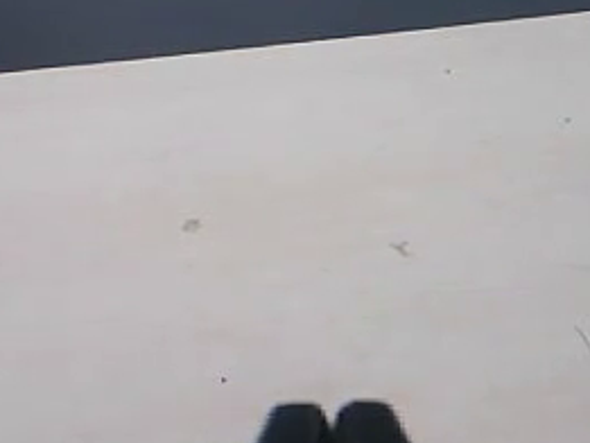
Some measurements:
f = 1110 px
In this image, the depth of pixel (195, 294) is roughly 18.7 in.
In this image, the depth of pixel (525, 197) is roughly 20.5 in.
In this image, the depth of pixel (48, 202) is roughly 21.8 in.
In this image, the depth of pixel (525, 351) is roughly 16.7 in.
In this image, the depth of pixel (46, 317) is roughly 18.6 in.
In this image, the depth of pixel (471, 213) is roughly 20.2 in.
